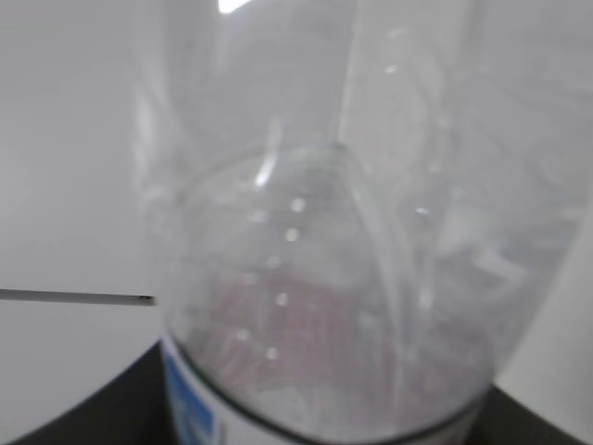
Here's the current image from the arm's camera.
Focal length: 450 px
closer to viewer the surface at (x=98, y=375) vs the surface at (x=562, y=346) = surface at (x=562, y=346)
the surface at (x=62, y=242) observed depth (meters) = 0.407
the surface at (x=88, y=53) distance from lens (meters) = 0.358
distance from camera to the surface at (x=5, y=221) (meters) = 0.403
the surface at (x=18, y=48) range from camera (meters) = 0.356
